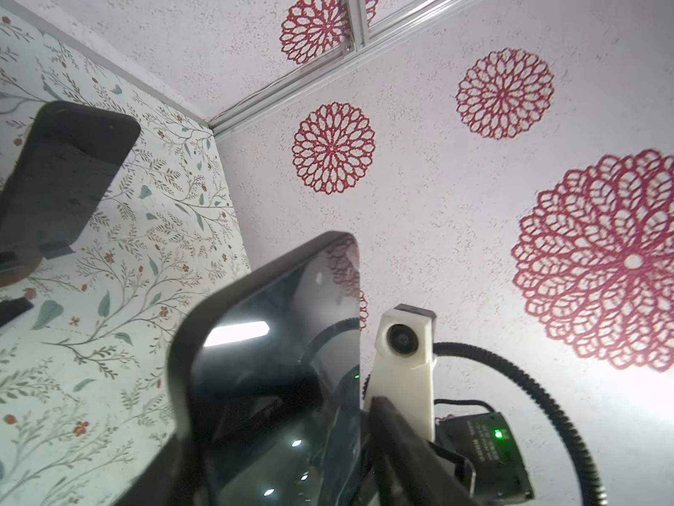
measured depth of the spot at (180,95): 0.597m
depth of the spot at (172,110): 0.549m
closer: the spot at (83,289) or the spot at (343,69): the spot at (83,289)
true distance the spot at (180,95) to the spot at (597,114): 0.844m
the spot at (422,356) to the spot at (83,289) straight line: 0.363m
